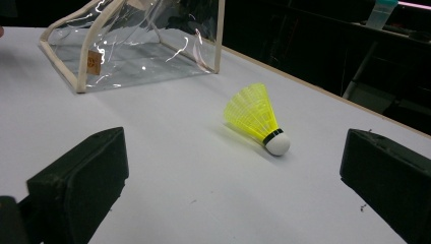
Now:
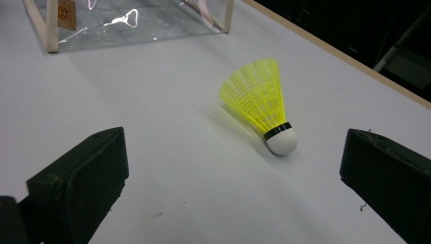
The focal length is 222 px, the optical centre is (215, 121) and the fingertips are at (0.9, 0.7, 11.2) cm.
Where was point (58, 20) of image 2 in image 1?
[87, 68]
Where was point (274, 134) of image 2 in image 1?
[271, 139]
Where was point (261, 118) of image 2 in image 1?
[260, 127]
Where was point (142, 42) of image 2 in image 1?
[151, 82]
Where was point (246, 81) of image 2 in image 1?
[245, 100]
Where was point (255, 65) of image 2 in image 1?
[250, 88]
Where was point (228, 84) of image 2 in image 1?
[231, 104]
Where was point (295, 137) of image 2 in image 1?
[287, 139]
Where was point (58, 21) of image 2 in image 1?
[87, 69]
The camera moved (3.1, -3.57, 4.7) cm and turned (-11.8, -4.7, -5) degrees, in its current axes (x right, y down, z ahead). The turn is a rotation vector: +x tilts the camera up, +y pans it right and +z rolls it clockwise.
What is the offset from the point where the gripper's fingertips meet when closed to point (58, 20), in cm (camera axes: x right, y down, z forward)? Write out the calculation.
In image 1: (87, 68)
Lens distortion: small
Corrected for the turn = (87, 68) rotated by (11.8, 4.7, 5) degrees = (109, 9)
Disparity in x = 109 - 58 = 51 px
Pixels from centre = 109 - 215 = -106 px
Depth = (focal length * move right - pixels from centre * move ahead) / disparity = (222 * 3.1 - (-106) * 4.7) / 51 = (688.2 - (-498.2)) / 51 = 1186.4 / 51 = 23.3 cm
Right of the camera ≈ -16.7 cm
Down from the camera ≈ -10.7 cm
Offset = (right, down, depth) - fingertips = (-16.7, -10.7, 23.3) - (0.9, 0.7, 11.2) = (-17.6, -11.4, 12.1) cm
Would closing now pinch that exact spot? no
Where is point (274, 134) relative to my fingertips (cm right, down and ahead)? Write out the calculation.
In image 1: (271, 139)
Lens distortion: small
Corrected for the turn = (271, 139) rotated by (11.8, 4.7, 5) degrees = (291, 99)
Disparity in y = 99 - 134 = -35 px
Pixels from centre = 99 - 121 = -22 px
Depth = (focal length * move down - pixels from centre * move ahead) / disparity = (222 * (-3.57) - (-22) * 4.7) / (-35) = (-792.54 - (-103.4)) / (-35) = -689.14 / (-35) = 19.7 cm
Right of the camera = (x - centre x) * depth / focal length = (274 - 215) * 19.7 / 222 = 5.2 cm
Down from the camera = (y - centre y) * depth / focal length = (134 - 121) * 19.7 / 222 = 1.2 cm
Offset = (right, down, depth) - fingertips = (5.2, 1.2, 19.7) - (0.9, 0.7, 11.2) = (4.3, 0.5, 8.5) cm
Would closing now pinch that exact spot? no
